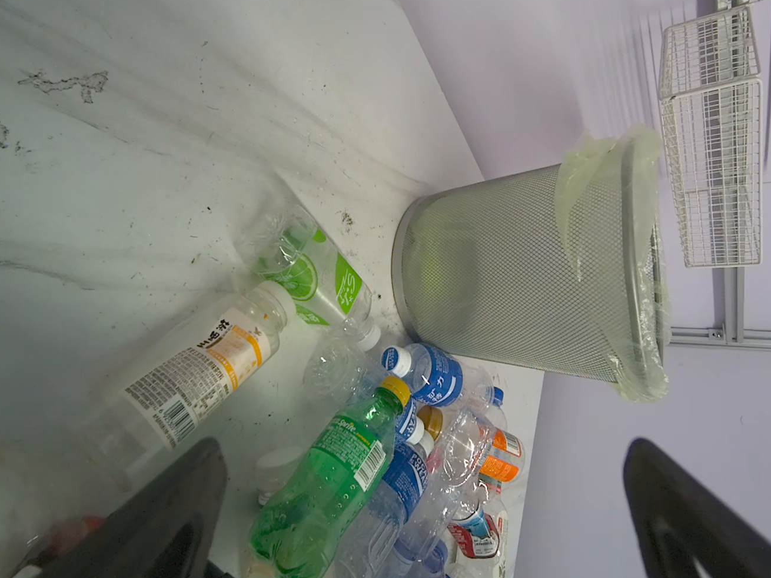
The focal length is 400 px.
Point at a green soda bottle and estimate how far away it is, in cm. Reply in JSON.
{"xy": [303, 522], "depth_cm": 28.1}
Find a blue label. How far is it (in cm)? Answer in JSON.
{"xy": [440, 392], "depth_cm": 48.4}
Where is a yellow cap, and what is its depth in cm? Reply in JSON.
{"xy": [393, 382], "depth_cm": 37.7}
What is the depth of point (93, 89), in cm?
26.7
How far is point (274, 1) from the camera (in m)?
0.394
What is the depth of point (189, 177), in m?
0.314
